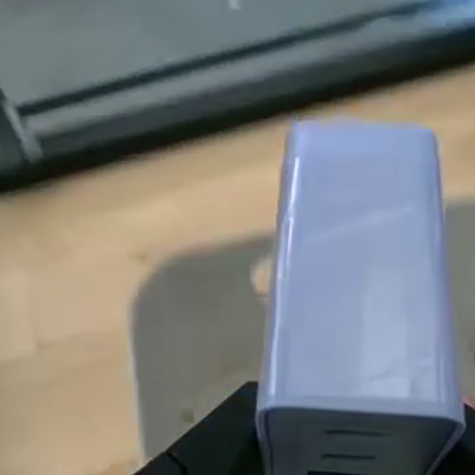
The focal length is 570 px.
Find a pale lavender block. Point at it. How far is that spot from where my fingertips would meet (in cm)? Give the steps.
Where the fingertips would meet: pixel (335, 408), depth ≈ 11.0 cm
Pale lavender block: pixel (357, 278), depth ≈ 8.2 cm
Ahead = object depth - fingertip depth = 8.2 - 11.0 = -2.8 cm
Right of the fingertips ≈ 0.1 cm
Down from the fingertips ≈ -2.4 cm
Straight-line distance = √(ahead² + right² + down²) = √((-2.8)² + 0.1² + (-2.4)²) = 3.7 cm
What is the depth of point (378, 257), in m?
0.084
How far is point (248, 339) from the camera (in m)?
0.224
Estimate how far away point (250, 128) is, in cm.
32.4
